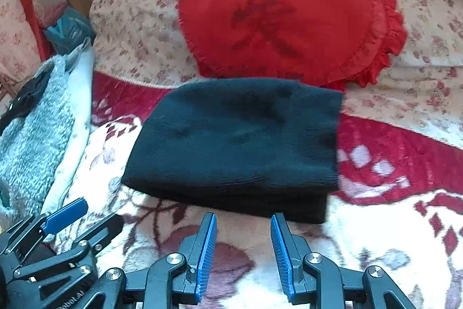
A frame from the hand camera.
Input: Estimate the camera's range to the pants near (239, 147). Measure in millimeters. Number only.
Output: 189
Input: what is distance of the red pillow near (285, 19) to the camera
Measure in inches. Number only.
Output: 10.1
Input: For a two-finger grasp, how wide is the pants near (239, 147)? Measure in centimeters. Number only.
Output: 13.9
